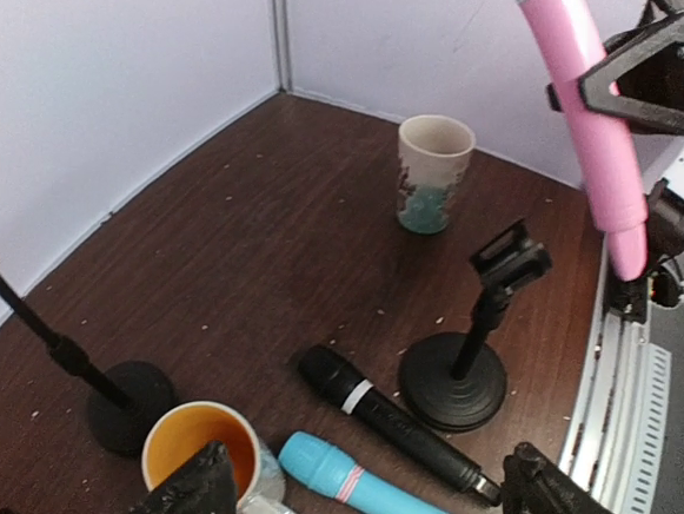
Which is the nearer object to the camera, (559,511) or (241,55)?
(559,511)

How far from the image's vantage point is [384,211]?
561mm

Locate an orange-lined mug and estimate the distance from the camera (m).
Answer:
(187, 430), 0.275 m

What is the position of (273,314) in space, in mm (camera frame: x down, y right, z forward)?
(66, -80, 453)

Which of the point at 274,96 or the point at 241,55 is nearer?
the point at 241,55

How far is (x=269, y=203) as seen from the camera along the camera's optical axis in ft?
1.898

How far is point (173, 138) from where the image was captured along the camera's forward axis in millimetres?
663

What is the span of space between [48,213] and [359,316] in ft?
1.608

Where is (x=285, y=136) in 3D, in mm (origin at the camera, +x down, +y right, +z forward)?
(-221, -105, 702)

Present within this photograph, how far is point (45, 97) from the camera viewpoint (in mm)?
420

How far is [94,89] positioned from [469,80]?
0.631m

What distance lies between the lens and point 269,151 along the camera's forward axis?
26.34 inches

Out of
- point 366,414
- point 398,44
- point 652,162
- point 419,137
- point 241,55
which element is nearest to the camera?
point 366,414

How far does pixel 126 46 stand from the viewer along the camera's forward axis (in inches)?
19.66

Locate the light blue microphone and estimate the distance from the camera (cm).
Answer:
(354, 486), 29.5 cm

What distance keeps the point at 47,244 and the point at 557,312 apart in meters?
0.738

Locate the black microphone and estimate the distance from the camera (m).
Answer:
[389, 416], 0.339 m

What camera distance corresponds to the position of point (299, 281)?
0.484 metres

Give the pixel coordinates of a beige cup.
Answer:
(431, 173)

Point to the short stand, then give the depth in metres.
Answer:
[458,369], 0.358 metres

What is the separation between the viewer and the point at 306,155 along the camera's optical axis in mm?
659

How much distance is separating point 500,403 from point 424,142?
0.335 meters
